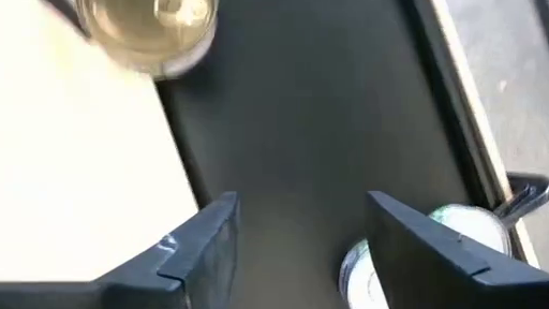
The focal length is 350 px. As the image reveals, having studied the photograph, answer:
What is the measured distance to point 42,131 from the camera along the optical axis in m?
0.290

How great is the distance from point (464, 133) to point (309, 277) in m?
0.228

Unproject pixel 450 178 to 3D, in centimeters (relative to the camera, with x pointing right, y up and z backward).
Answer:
(19.5, -2.7, -38.3)

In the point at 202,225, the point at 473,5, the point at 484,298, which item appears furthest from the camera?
the point at 473,5

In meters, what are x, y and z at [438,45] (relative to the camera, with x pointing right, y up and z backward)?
(0.176, 0.117, -0.373)

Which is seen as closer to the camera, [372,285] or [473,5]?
[372,285]

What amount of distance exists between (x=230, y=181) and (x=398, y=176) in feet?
0.590

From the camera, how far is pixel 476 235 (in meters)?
0.352

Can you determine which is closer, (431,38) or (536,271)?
(536,271)

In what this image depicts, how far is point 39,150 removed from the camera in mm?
290

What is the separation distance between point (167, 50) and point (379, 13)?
0.837ft

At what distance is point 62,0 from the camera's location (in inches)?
8.15

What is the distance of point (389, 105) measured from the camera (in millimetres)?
376

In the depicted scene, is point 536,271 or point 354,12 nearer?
point 536,271

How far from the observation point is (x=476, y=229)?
35.3cm

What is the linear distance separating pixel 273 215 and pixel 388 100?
17.4 centimetres

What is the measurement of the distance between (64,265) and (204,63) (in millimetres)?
220

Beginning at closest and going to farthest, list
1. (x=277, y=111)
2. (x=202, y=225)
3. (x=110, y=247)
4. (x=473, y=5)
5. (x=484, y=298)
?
(x=484, y=298)
(x=202, y=225)
(x=110, y=247)
(x=277, y=111)
(x=473, y=5)

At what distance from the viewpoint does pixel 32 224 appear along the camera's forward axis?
0.944 feet

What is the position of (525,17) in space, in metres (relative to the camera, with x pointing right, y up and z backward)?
(1.012, 0.550, -1.380)

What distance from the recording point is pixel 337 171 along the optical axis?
1.203ft

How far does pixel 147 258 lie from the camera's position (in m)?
0.066

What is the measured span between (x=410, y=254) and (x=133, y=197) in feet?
0.875
